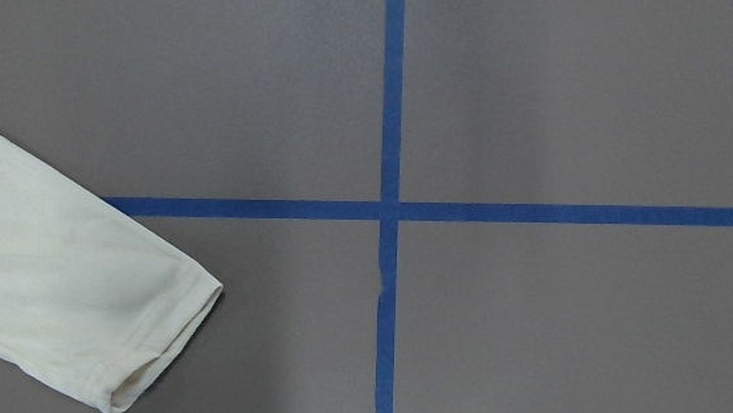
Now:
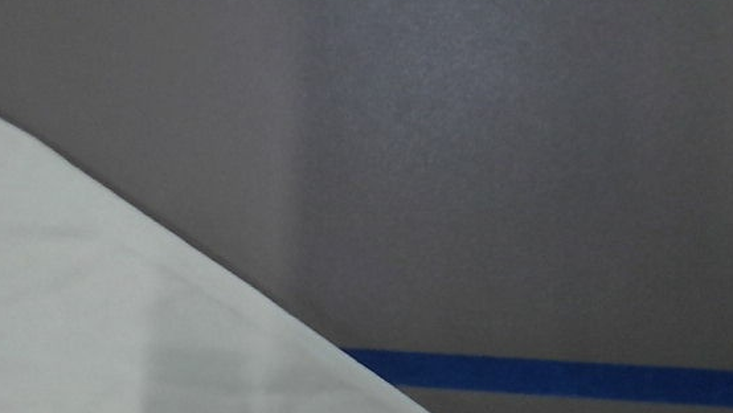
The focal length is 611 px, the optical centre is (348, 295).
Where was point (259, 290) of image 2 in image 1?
[53, 166]
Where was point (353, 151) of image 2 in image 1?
[101, 88]
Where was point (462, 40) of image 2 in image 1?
[158, 24]
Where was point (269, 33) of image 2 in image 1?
[50, 19]
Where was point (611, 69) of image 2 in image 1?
[238, 42]
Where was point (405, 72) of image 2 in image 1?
[128, 42]
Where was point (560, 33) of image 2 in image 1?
[211, 21]
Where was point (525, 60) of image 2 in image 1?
[193, 36]
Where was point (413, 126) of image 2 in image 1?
[133, 73]
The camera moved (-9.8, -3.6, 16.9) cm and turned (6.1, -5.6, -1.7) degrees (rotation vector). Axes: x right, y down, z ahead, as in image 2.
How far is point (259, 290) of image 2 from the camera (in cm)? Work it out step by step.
Same point in image 1: (53, 166)
Lens distortion: small
With the camera's turn undone = (53, 166) rotated by (-6.1, 5.6, 1.7) degrees = (130, 229)
Parallax in x = 130 − 259 = -129 px
Pixels from centre = 130 − 348 = -218 px
Depth = (focal length × move right − pixels from centre × move ahead) ÷ parallax = (611 × (-9.8) − (-218) × 16.9) ÷ (-129) = (-5987.8 − (-3684.2)) ÷ (-129) = -2303.6 ÷ (-129) = 17.9 cm
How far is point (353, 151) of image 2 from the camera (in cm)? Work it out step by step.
Same point in image 1: (101, 88)
Lens distortion: small
With the camera's turn undone = (101, 88) rotated by (-6.1, 5.6, 1.7) degrees = (179, 158)
Parallax in x = 179 − 353 = -174 px
Pixels from centre = 179 − 348 = -169 px
Depth = (focal length × move right − pixels from centre × move ahead) ÷ parallax = (611 × (-9.8) − (-169) × 16.9) ÷ (-174) = (-5987.8 − (-2856.1)) ÷ (-174) = -3131.7 ÷ (-174) = 18.0 cm
